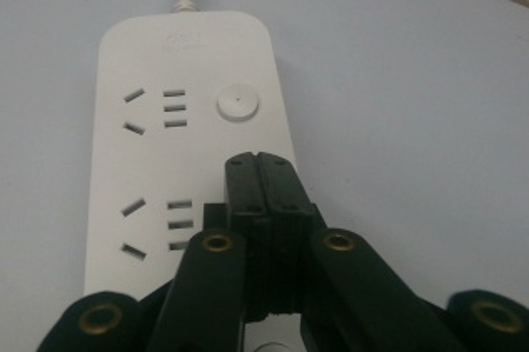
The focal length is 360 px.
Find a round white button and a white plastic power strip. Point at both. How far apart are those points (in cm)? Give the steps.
Round white button: pixel (237, 102), depth ~ 12.7 cm
White plastic power strip: pixel (184, 129), depth ~ 12.4 cm
Gap in the image plane ~ 2.1 cm
Depth gap = 12.7 - 12.4 = 0.3 cm
Distance = sqrt(gap in the image plane**2 + depth gap**2) = sqrt(2.1**2 + 0.3**2) = 2.1 cm
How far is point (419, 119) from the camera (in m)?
0.16
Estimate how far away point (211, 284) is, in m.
0.06
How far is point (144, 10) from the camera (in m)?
0.19
